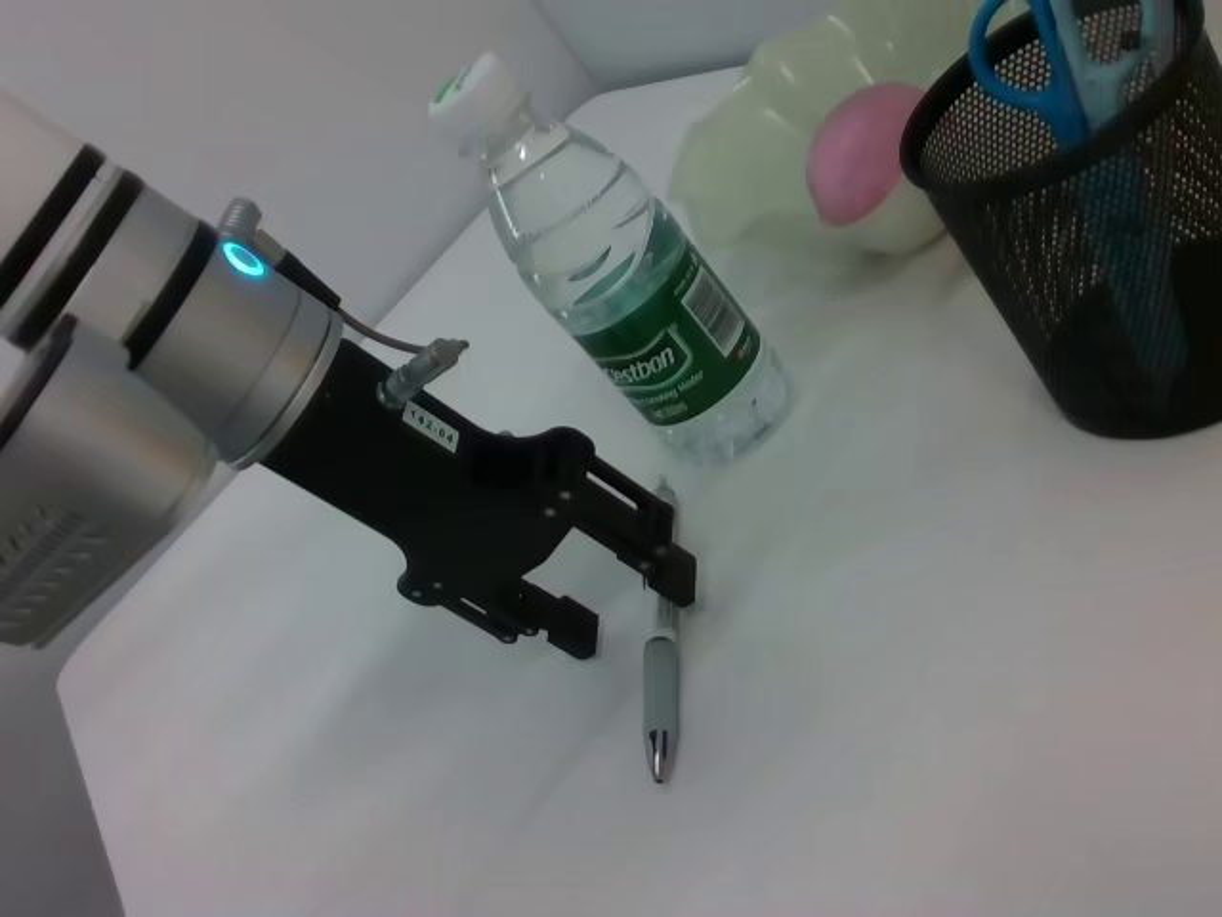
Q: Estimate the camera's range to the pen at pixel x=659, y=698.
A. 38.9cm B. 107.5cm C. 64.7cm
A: A. 38.9cm
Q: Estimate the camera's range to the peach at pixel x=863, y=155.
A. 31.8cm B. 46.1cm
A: B. 46.1cm
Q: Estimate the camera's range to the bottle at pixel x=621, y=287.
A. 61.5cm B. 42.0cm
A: B. 42.0cm
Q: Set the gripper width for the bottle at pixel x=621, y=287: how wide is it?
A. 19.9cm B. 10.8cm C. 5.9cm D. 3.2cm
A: C. 5.9cm
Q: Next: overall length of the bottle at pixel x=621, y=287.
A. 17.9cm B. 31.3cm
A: A. 17.9cm
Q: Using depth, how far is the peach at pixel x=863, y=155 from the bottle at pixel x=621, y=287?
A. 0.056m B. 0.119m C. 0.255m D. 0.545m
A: B. 0.119m
